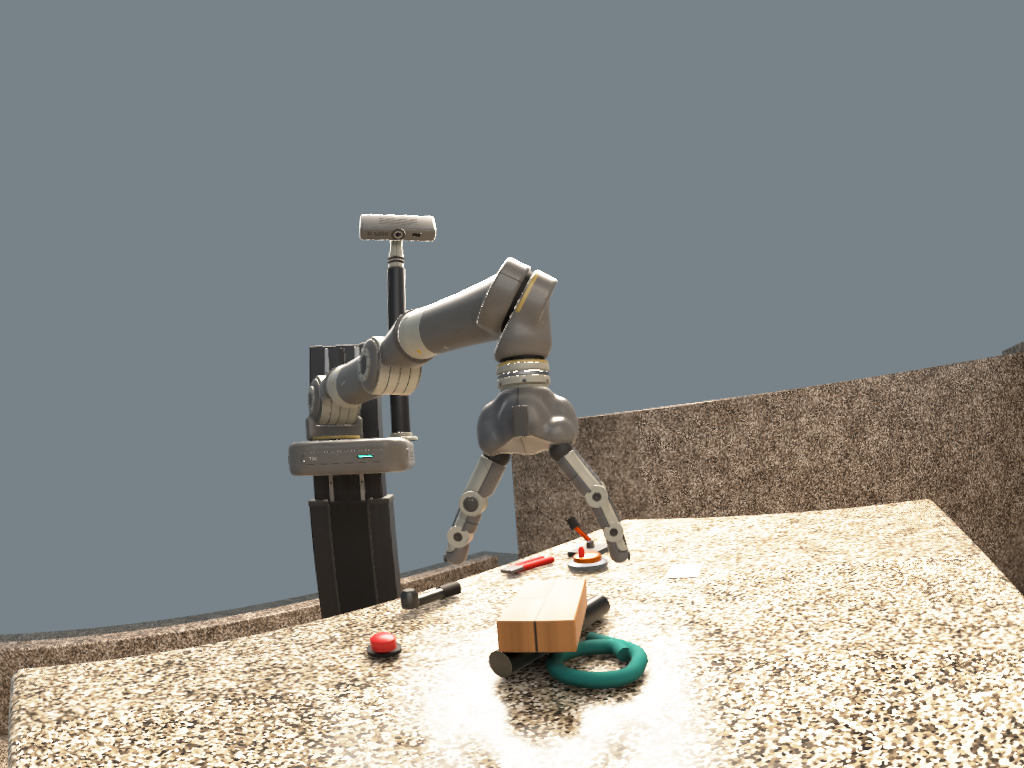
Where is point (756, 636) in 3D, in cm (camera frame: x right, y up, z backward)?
(28.2, -29.1, -47.6)

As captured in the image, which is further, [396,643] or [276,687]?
[396,643]

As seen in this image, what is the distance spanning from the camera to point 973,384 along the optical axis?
1651mm

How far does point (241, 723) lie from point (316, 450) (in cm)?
78.4

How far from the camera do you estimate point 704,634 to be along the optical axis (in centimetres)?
51.5

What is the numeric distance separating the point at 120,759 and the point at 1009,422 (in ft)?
9.741

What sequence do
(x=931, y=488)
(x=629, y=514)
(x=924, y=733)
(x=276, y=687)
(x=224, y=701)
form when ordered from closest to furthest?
(x=924, y=733) < (x=224, y=701) < (x=276, y=687) < (x=931, y=488) < (x=629, y=514)

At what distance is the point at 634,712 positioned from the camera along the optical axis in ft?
1.190

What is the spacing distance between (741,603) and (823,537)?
414mm

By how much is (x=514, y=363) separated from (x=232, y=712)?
0.470 meters

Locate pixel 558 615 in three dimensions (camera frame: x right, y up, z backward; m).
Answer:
(0.047, -0.234, -0.466)

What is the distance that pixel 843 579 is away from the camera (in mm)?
587

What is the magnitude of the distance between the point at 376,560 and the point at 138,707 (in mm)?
944

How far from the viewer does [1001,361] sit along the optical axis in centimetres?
155.5

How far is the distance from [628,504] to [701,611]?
7.398ft

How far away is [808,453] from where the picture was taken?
217.7cm

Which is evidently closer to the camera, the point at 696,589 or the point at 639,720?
the point at 639,720

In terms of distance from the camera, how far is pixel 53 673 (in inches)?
12.72

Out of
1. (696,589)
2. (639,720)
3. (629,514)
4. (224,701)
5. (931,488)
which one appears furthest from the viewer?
(629,514)

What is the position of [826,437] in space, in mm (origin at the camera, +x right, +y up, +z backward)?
(1561, -266, -2125)

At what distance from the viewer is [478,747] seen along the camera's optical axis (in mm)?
328

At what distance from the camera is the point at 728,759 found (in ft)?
0.867

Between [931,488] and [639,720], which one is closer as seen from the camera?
[639,720]
